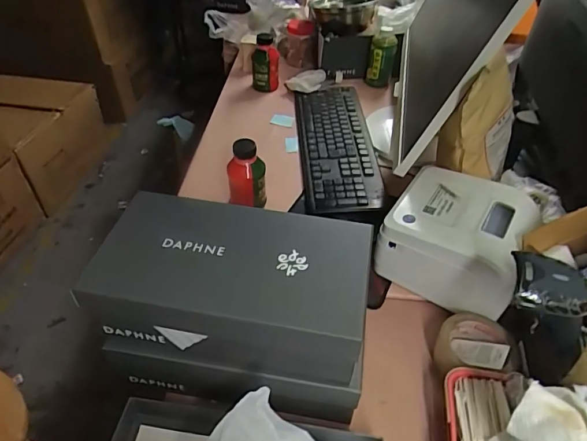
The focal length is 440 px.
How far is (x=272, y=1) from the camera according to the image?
1.12 meters

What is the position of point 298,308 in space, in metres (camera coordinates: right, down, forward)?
(0.005, 0.088, 0.442)

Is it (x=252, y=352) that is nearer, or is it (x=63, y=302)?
(x=252, y=352)

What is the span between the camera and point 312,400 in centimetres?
50.9

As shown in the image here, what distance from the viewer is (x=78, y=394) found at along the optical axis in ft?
4.14

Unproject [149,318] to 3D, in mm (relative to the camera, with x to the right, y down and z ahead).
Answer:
(-150, 102, 464)

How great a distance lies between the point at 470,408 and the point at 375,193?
0.40 m

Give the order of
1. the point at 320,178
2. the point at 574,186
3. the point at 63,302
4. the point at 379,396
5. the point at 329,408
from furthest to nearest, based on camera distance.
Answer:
the point at 63,302 > the point at 320,178 > the point at 574,186 > the point at 379,396 > the point at 329,408

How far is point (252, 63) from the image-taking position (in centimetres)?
105.4

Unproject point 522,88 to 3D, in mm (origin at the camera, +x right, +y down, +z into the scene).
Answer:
(513, -295, 993)

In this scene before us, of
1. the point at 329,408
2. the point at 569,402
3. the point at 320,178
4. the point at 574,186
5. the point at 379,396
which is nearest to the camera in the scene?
the point at 569,402

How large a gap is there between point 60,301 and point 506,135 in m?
1.37

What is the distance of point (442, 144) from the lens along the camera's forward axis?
697 mm

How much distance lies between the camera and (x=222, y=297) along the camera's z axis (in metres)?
0.45

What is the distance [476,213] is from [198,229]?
0.38 metres

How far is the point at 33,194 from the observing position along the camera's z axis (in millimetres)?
1578

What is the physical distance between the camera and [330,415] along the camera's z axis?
0.53 m

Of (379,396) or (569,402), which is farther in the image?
(379,396)

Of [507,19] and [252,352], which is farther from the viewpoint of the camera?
[507,19]

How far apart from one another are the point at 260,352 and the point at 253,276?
0.08m

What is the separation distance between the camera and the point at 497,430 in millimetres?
478

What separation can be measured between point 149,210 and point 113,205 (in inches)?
54.85

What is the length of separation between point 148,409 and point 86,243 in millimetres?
1310
